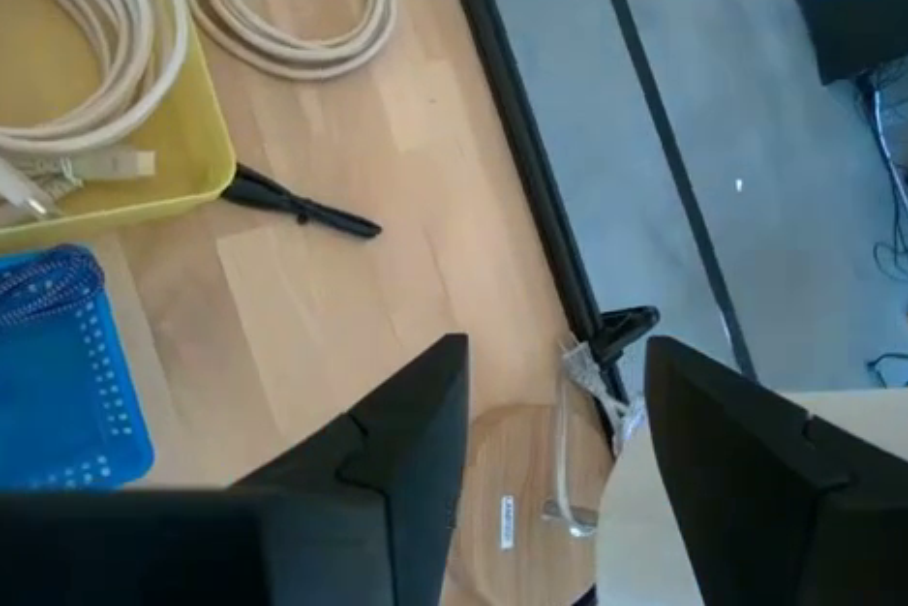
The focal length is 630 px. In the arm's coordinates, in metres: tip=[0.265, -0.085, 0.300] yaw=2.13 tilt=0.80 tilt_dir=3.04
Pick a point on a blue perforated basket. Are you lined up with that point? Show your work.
Blue perforated basket: at (4, 374)
Going straight down, the gripper lands at: (233, 393)
Gap right in the image ≈ -0.109 m
Gap up in the image ≈ 0.007 m
Image right, in the arm's axes = (cos(yaw), sin(yaw)) = (cos(2.13), sin(2.13)) = (-0.531, 0.848)
Image up, in the arm's axes = (-sin(yaw), cos(yaw)) = (-0.848, -0.531)
Move = gap right * image right + gap up * image up = -0.109 * (-0.531, 0.848) + 0.007 * (-0.848, -0.531) = (0.052, -0.096) m
New position = tip + move = (0.265, -0.085) + (0.052, -0.096) = (0.317, -0.181) m
Length of the move = sqrt(0.052^2 + (-0.096)^2) = 0.109 m
Lined up (within 0.02 m)? 0.109 >= 0.02, so no
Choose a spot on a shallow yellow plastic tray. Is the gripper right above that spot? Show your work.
Shallow yellow plastic tray: at (179, 181)
Going straight down, the gripper lands at: (233, 393)
Gap right in the image ≈ -0.045 m
Gap up in the image ≈ 0.121 m
Image right, in the arm's axes = (cos(yaw), sin(yaw)) = (cos(2.13), sin(2.13)) = (-0.531, 0.848)
Image up, in the arm's axes = (-sin(yaw), cos(yaw)) = (-0.848, -0.531)
Move = gap right * image right + gap up * image up = -0.045 * (-0.531, 0.848) + 0.121 * (-0.848, -0.531) = (-0.079, -0.102) m
New position = tip + move = (0.265, -0.085) + (-0.079, -0.102) = (0.186, -0.187) m
Length of the move = sqrt((-0.079)^2 + (-0.102)^2) = 0.129 m
Lined up (within 0.02 m)? 0.129 >= 0.02, so no
